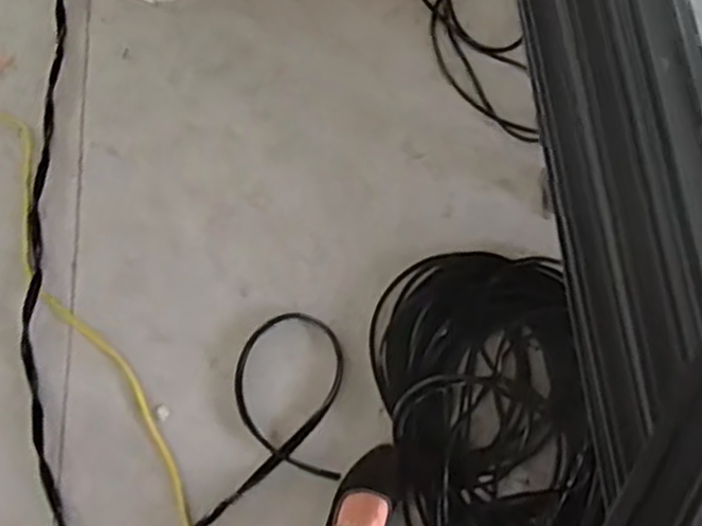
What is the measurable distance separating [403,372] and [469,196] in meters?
0.333

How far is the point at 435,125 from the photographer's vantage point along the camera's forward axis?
1418 mm

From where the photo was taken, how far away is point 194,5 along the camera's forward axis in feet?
5.023

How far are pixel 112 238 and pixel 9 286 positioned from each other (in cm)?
19.3

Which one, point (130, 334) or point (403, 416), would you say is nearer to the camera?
point (403, 416)

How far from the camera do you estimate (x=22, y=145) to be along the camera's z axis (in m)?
1.538

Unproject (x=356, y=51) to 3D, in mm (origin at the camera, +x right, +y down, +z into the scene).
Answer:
(12, -416, 1483)

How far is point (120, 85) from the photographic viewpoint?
152.3 cm

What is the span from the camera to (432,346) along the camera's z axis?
52.08 inches

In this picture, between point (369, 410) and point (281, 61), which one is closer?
point (369, 410)

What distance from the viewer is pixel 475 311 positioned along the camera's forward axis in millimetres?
1321

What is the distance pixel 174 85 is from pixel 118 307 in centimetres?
43.1

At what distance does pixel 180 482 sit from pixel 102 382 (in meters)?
0.224

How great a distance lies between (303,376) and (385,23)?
68.3 centimetres

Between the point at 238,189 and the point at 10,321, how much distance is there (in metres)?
0.453

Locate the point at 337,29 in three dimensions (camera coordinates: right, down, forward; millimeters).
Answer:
(-26, -464, 1496)

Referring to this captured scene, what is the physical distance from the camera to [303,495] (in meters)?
1.328

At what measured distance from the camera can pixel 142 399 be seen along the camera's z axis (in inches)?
56.02

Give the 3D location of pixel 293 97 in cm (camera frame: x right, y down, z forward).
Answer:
(-10.8, -32.3, 149.2)

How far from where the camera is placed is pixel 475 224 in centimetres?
138.4
